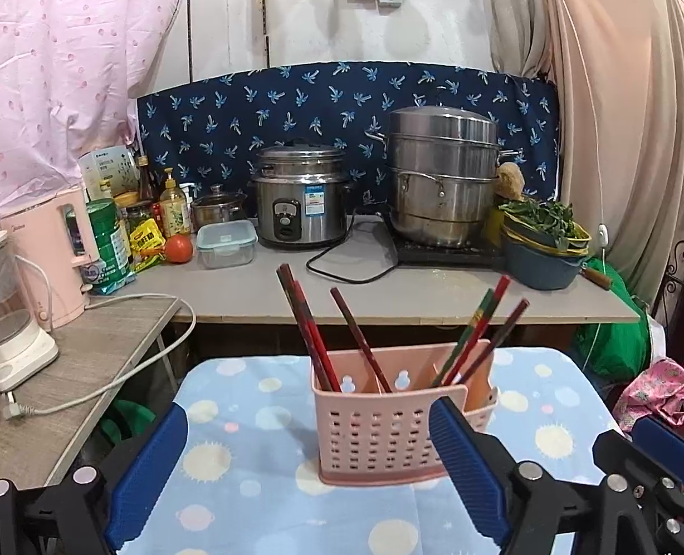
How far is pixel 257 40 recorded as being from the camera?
0.967 meters

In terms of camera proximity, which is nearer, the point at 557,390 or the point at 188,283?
the point at 557,390

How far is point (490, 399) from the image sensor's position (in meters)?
0.313

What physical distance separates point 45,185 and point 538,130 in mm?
1432

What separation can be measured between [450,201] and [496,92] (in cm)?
57.5

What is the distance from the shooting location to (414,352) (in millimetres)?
334

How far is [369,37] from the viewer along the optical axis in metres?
0.977

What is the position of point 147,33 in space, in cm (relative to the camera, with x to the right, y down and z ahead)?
(-61.3, -85.1, 79.5)

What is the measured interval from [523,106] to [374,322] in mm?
908

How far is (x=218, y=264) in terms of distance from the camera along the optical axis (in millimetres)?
777

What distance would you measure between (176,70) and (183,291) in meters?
0.896

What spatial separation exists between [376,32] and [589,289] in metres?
1.041

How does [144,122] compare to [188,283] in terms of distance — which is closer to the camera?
[188,283]

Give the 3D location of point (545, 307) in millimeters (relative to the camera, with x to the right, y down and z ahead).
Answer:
(441, 55, 644)

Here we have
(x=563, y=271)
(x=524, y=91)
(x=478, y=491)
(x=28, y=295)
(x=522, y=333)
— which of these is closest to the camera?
(x=478, y=491)

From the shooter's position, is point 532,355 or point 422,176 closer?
point 532,355

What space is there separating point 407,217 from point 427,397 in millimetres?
589

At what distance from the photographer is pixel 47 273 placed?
45.0 centimetres

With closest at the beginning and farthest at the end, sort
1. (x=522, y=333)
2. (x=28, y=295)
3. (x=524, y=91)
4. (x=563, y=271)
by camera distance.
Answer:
(x=28, y=295) < (x=563, y=271) < (x=522, y=333) < (x=524, y=91)

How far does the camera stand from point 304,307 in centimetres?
30.8

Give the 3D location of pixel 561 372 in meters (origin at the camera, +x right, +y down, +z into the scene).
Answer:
(0.388, 0.153, 0.493)

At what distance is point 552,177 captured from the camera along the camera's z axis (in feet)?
3.104

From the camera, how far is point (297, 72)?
0.928 m
